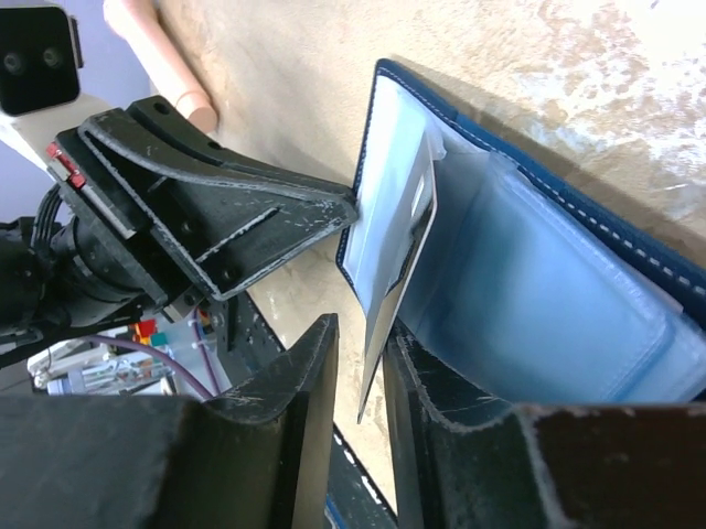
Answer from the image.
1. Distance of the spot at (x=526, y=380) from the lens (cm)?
around 12.4 cm
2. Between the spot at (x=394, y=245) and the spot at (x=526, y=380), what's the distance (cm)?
around 6.3 cm
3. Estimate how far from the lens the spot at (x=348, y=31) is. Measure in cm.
around 18.7 cm
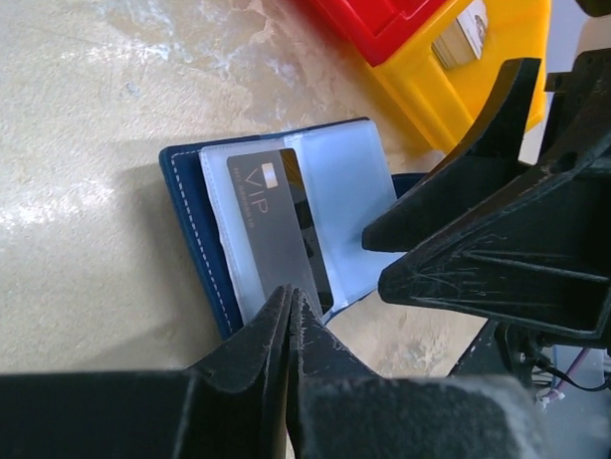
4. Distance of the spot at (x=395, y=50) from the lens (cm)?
around 21.3 cm
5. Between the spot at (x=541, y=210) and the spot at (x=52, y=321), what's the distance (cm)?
around 17.5 cm
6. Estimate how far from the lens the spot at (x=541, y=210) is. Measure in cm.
around 13.9 cm
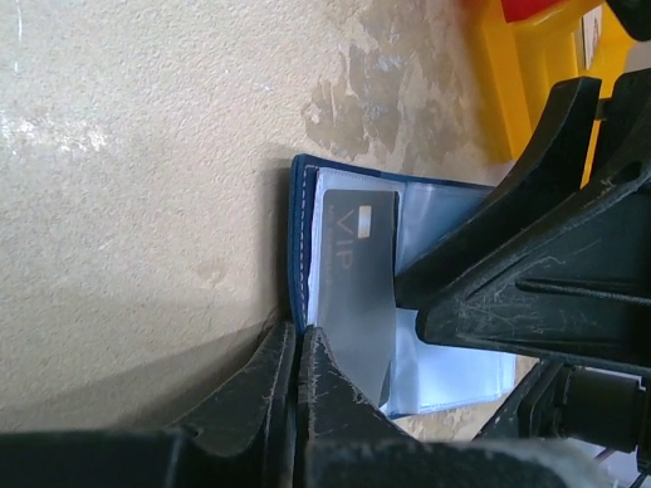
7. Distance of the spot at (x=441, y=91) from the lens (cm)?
around 22.8 cm
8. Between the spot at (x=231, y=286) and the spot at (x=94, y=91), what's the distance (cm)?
around 5.8 cm
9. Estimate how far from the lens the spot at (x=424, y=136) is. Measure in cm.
around 21.8 cm
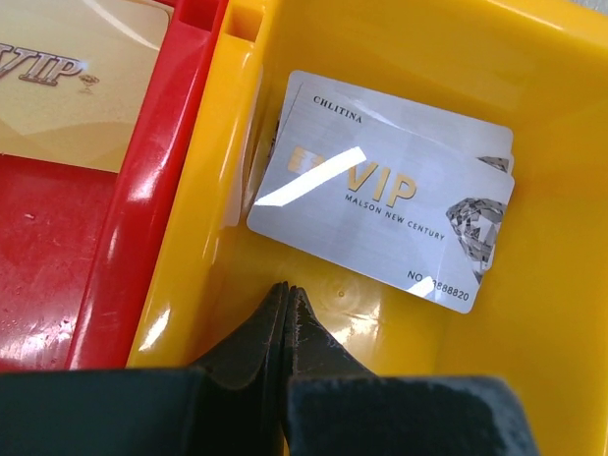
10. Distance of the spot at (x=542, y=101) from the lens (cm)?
around 11.9 cm
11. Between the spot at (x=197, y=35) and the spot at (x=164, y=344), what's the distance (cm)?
around 6.5 cm
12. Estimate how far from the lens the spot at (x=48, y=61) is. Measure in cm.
around 11.5 cm
